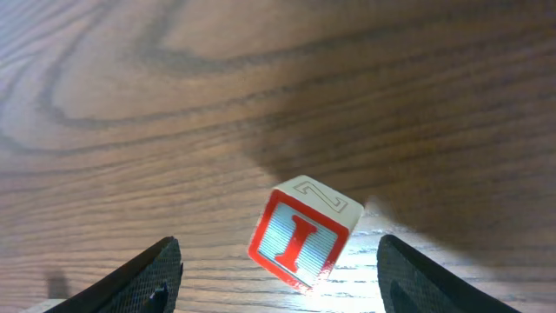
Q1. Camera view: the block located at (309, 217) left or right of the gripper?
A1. Right, as far as I can tell.

